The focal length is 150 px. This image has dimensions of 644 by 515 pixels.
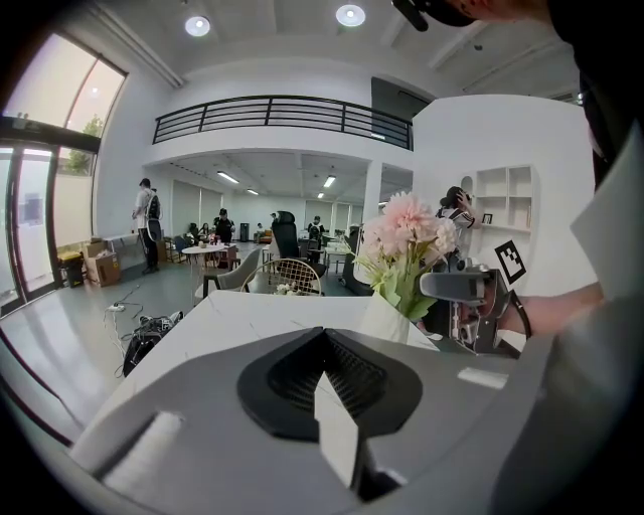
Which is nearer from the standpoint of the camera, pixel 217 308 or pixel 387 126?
pixel 217 308

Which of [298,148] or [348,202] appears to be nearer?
[298,148]

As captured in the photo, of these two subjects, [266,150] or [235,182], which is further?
[235,182]

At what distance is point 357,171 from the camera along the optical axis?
3.756 metres

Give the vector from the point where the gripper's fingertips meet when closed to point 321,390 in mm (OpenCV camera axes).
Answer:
(-8, 201, 118)

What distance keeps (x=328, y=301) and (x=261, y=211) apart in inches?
208.93

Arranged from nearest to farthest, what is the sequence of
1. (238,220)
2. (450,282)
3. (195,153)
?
(450,282), (195,153), (238,220)

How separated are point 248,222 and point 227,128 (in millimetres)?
3353

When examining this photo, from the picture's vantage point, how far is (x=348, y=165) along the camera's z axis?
3.458 meters

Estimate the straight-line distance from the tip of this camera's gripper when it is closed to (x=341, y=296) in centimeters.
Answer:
217.7

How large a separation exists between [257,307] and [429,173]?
333.5 centimetres

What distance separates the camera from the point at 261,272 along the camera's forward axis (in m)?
3.053

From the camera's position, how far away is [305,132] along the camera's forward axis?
2400 mm

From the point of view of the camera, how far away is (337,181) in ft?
15.086

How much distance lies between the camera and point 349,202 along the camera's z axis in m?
5.186

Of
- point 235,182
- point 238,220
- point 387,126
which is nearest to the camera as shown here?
point 387,126

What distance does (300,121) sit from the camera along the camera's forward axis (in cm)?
247.0

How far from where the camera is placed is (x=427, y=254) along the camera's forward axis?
0.170 metres

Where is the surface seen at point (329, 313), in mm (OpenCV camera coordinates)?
(28, 206, 512)

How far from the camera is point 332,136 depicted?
2.456 m

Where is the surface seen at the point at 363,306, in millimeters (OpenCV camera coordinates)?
(173, 211, 591)

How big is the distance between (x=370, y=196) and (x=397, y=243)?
2.934 meters

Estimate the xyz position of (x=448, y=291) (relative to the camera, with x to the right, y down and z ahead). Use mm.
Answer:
(146, 42, 143)

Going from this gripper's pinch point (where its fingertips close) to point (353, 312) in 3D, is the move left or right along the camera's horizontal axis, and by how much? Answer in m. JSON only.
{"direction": "right", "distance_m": 0.111}

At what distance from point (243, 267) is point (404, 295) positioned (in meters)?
1.097

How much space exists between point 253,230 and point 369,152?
4479 millimetres

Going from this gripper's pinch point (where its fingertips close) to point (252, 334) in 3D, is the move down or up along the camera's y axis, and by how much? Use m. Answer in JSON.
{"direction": "down", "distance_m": 0.157}
